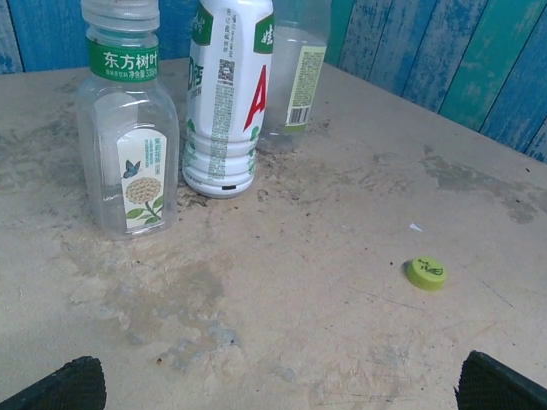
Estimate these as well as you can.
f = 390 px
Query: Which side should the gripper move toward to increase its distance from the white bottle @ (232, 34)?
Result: Right
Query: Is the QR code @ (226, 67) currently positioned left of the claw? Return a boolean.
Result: True
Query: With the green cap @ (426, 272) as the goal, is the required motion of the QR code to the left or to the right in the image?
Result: Right
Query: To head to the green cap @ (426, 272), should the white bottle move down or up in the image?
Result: Down
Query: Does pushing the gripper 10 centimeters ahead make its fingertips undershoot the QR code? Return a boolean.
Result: True
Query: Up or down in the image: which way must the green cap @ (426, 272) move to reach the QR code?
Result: Up
